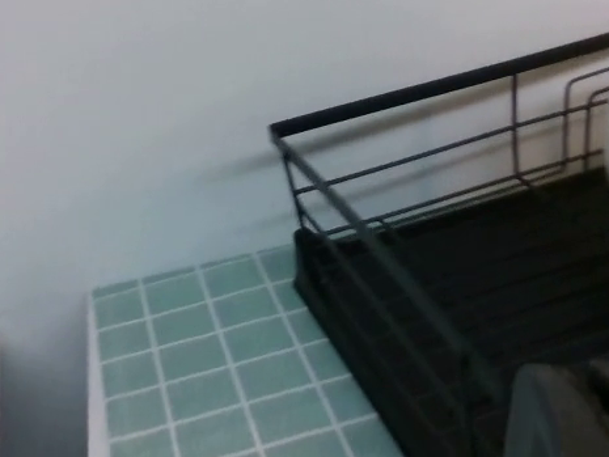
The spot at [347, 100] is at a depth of 64.1 centimeters.
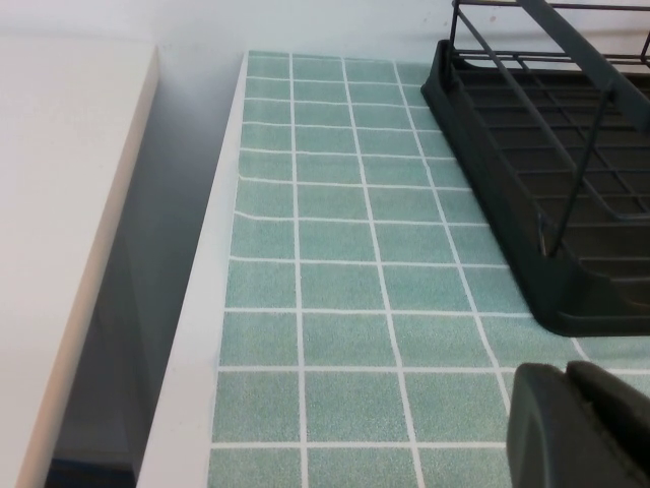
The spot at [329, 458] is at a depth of 28.4 centimeters.
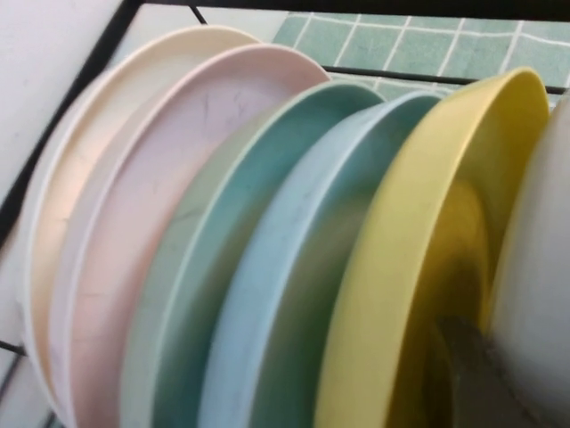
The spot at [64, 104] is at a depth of 32.7 centimeters.
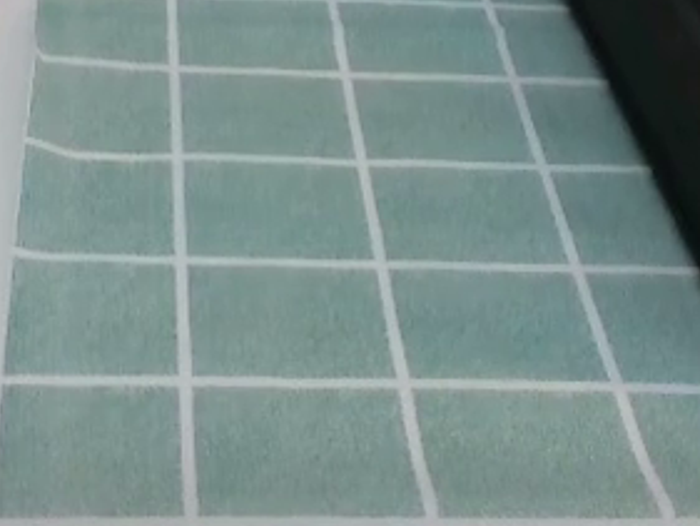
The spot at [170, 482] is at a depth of 33.0 centimeters.
